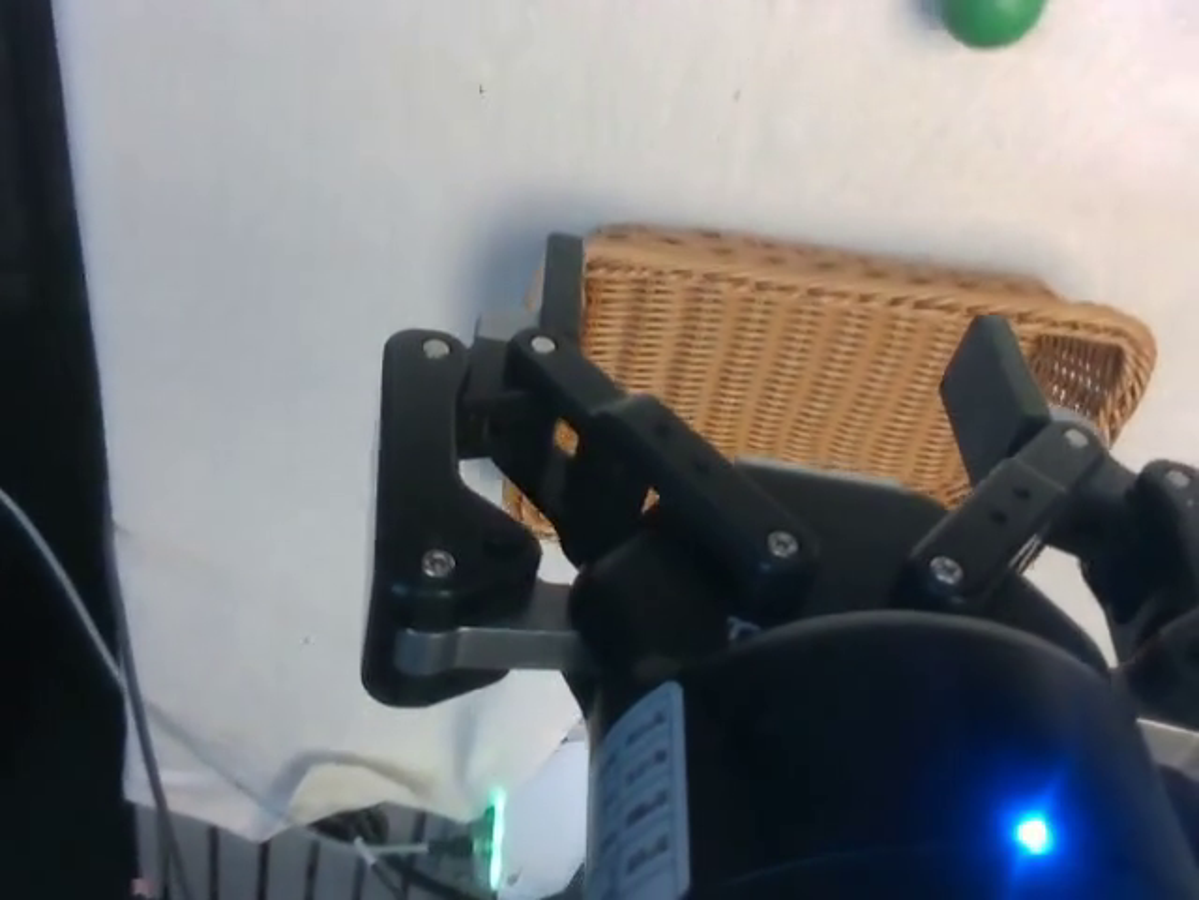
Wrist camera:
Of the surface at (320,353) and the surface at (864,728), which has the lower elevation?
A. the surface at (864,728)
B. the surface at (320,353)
B. the surface at (320,353)
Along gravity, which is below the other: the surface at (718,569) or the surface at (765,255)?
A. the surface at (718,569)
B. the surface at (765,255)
B. the surface at (765,255)
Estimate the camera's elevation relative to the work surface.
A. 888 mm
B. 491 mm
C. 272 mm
B. 491 mm
